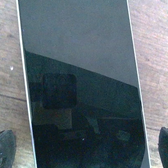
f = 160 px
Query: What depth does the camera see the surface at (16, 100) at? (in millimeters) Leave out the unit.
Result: 100
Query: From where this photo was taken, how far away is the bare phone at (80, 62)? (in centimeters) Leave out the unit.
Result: 9.9
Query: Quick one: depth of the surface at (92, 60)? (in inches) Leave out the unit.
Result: 3.9
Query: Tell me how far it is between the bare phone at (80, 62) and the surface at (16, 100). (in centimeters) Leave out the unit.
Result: 4.5
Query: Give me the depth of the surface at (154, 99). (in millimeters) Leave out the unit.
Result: 116
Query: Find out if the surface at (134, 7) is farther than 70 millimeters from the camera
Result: yes
